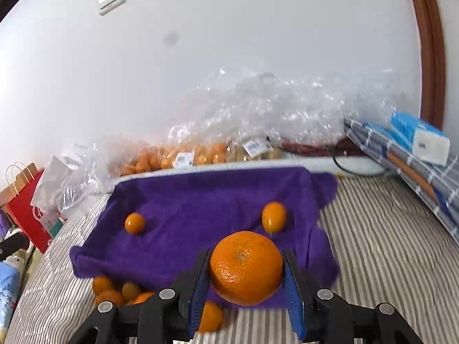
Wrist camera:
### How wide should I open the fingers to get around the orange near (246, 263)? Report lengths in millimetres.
Around 38 millimetres.

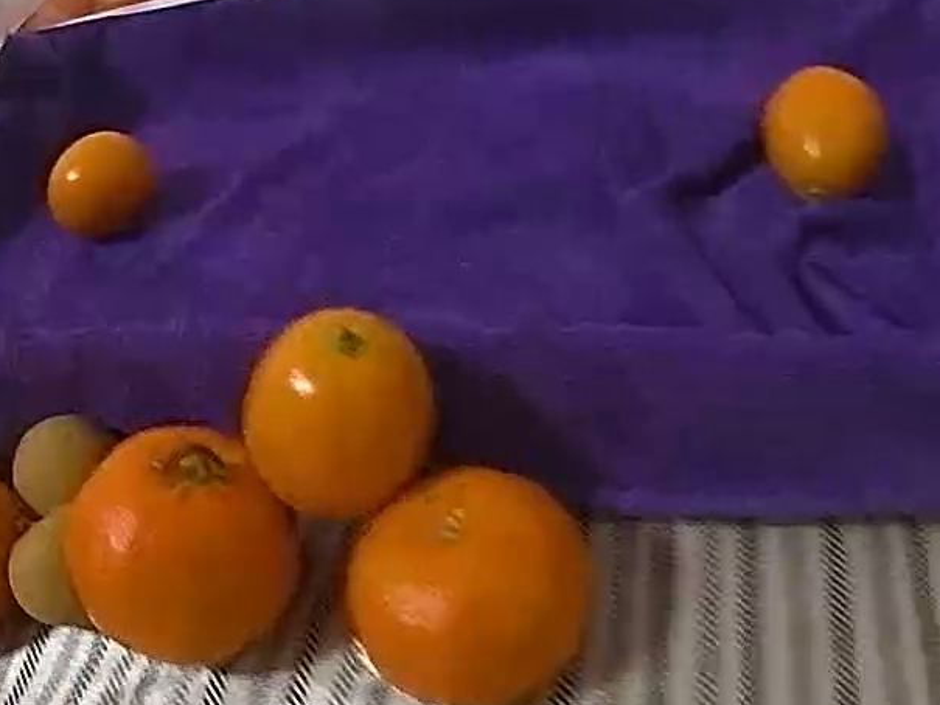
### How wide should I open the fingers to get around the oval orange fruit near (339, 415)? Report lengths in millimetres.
Around 32 millimetres.

